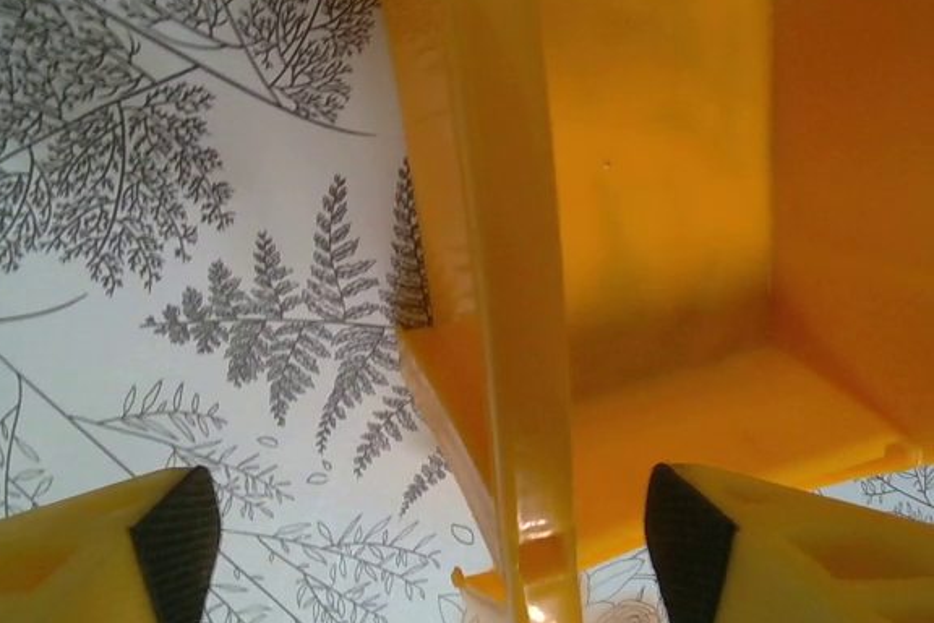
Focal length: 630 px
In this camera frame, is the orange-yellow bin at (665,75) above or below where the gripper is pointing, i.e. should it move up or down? Up
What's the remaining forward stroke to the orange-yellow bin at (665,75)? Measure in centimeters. 9.2 centimetres
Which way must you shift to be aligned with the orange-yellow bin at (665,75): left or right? Right
